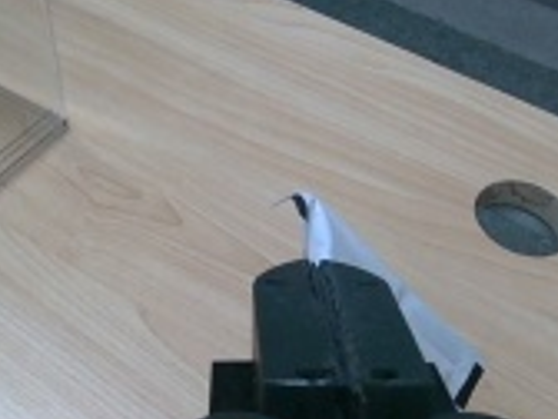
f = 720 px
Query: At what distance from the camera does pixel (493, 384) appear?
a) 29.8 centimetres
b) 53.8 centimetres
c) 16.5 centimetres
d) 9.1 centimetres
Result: a) 29.8 centimetres
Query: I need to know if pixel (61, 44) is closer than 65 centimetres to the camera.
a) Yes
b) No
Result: a) Yes
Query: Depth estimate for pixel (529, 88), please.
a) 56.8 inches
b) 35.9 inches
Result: a) 56.8 inches
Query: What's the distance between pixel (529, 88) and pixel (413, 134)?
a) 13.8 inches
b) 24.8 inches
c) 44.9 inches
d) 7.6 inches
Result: c) 44.9 inches
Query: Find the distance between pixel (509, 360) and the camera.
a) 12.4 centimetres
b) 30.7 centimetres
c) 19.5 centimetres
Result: b) 30.7 centimetres
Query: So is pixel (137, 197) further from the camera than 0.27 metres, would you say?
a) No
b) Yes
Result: b) Yes
